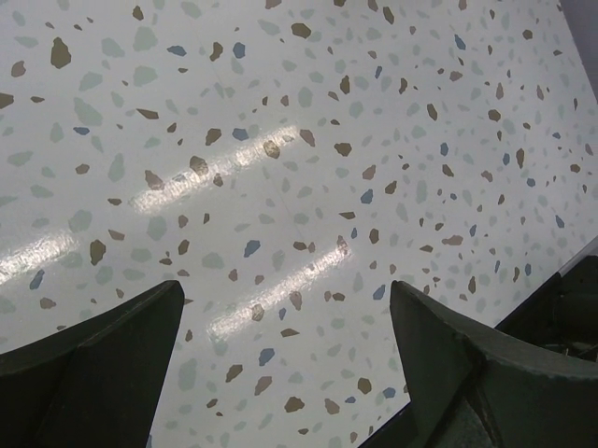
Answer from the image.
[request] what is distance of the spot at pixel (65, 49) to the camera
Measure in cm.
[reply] I'd say 29.4 cm.
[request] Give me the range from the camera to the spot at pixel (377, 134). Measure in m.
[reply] Roughly 0.396 m.
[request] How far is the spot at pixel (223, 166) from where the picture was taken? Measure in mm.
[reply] 335 mm, roughly.
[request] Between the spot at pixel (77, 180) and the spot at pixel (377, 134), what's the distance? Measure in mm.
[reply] Somewhere around 289 mm.
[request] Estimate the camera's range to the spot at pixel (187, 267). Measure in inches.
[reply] It's about 12.6 in away.
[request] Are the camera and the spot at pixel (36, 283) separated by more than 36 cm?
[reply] No
